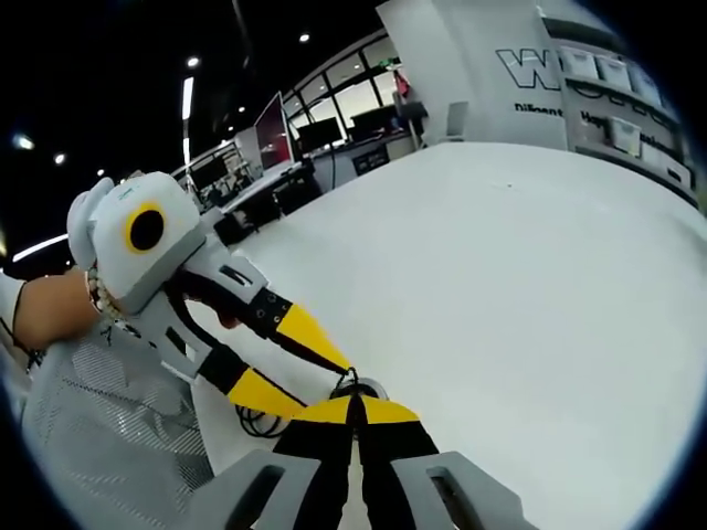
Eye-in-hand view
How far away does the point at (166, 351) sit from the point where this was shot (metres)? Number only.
0.096
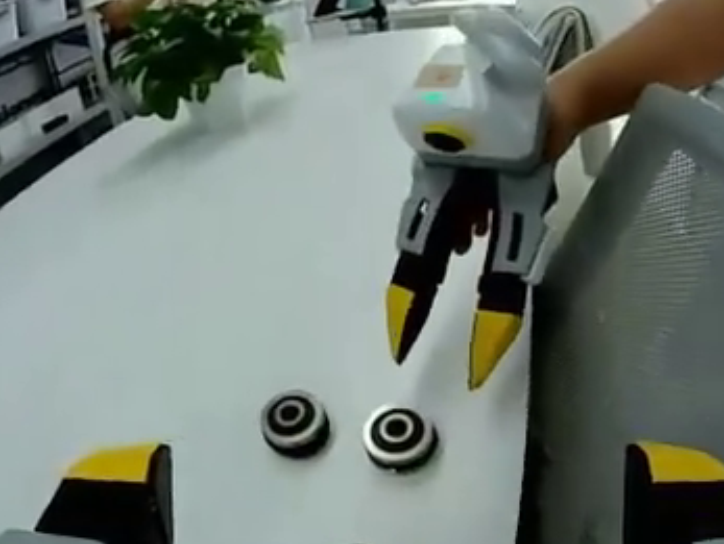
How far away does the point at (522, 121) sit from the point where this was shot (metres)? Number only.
0.197
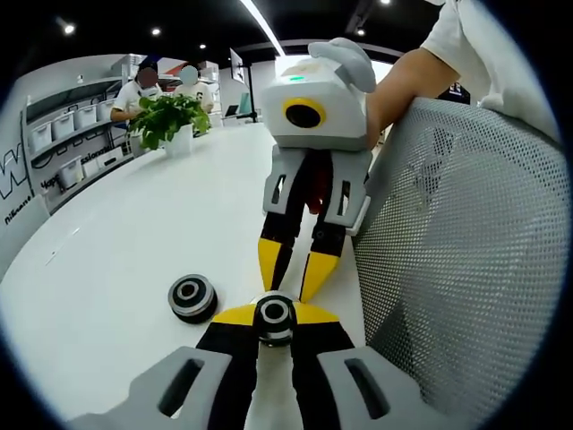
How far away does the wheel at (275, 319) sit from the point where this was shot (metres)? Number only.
0.124
